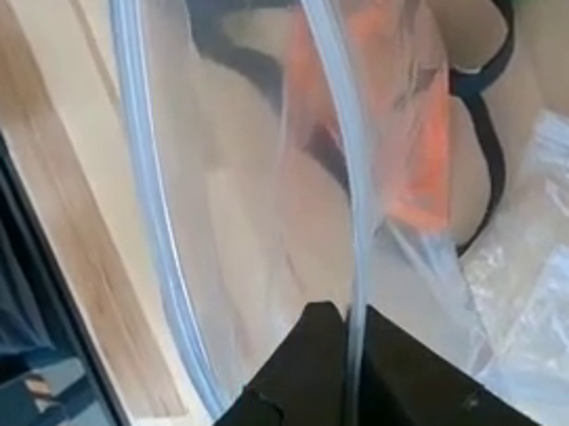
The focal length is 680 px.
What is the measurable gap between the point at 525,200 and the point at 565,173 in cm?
1.6

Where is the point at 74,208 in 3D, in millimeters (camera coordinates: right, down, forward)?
(-111, -2, 362)

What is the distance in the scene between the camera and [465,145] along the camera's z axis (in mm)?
241

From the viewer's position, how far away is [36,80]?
1.134 ft

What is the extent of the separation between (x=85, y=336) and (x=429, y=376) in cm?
34.7

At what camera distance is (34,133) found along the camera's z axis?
1.178ft

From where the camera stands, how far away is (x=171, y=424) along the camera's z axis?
0.378m

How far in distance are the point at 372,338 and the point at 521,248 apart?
0.550 ft

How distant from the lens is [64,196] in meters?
0.363

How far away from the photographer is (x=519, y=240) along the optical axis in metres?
0.241

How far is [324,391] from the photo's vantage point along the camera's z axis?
0.243 feet

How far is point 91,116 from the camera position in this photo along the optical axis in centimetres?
33.3

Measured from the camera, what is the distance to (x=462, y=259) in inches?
10.04

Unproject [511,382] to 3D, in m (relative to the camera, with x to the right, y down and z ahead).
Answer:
(0.087, 0.065, 0.261)

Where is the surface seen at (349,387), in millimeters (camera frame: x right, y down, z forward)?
(8, 21, 83)
